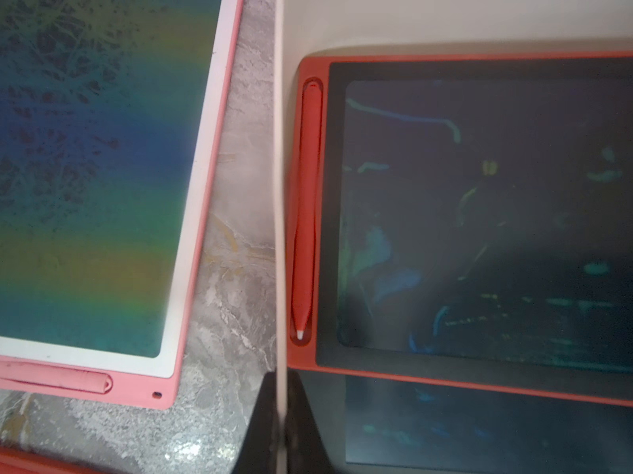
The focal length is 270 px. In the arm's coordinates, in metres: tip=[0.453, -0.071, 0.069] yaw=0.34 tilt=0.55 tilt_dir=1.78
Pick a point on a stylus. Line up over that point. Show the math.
Stylus: at (302, 287)
Going straight down, the gripper lands at: (274, 336)
Offset right in the image ≈ 0.013 m
Offset up in the image ≈ 0.028 m
Image right, in the arm's axes = (cos(yaw), sin(yaw)) = (cos(0.34), sin(0.34)) = (0.943, 0.333)
Image up, in the arm's axes = (-sin(yaw), cos(yaw)) = (-0.333, 0.943)
Move = offset right × image right + offset up × image up = 0.013 × (0.943, 0.333) + 0.028 × (-0.333, 0.943) = (0.003, 0.031) m
Target = tip + move = (0.453, -0.071) + (0.003, 0.031) = (0.456, -0.040) m
Distance to move = √(0.003² + 0.031²) = 0.031 m
Lined up before the move (within 0.02 m)? 0.031 ≥ 0.02, so no
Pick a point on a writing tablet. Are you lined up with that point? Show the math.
Writing tablet: at (489, 190)
Going straight down, the gripper lands at: (274, 336)
Offset right in the image ≈ 0.104 m
Offset up in the image ≈ 0.072 m
Image right, in the arm's axes = (cos(yaw), sin(yaw)) = (cos(0.34), sin(0.34)) = (0.943, 0.333)
Image up, in the arm's axes = (-sin(yaw), cos(yaw)) = (-0.333, 0.943)
Move = offset right × image right + offset up × image up = 0.104 × (0.943, 0.333) + 0.072 × (-0.333, 0.943) = (0.074, 0.103) m
Target = tip + move = (0.453, -0.071) + (0.074, 0.103) = (0.527, 0.032) m
Distance to move = √(0.074² + 0.103²) = 0.127 m
Lined up (within 0.02 m)? 0.127 ≥ 0.02, so no
